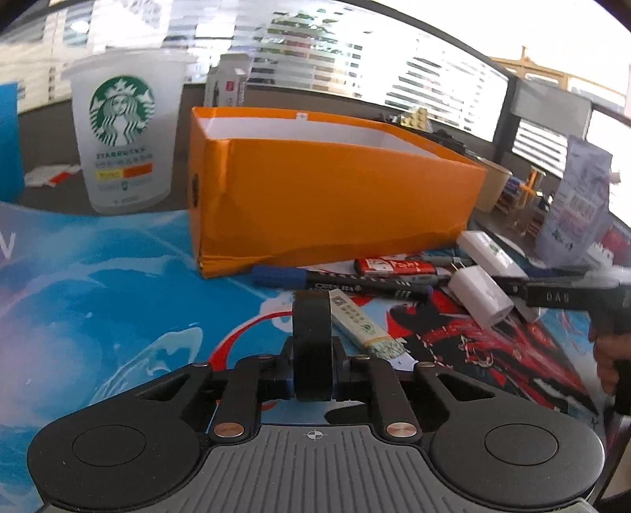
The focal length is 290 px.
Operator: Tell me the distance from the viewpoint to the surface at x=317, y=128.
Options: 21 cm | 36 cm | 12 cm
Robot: 36 cm
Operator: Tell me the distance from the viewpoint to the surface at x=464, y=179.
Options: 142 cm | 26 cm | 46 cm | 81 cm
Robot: 26 cm
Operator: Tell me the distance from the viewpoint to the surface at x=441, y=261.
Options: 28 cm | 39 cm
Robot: 28 cm
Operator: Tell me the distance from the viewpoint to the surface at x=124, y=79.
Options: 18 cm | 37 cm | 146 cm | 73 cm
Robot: 18 cm
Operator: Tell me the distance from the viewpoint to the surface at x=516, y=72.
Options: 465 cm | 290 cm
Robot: 290 cm
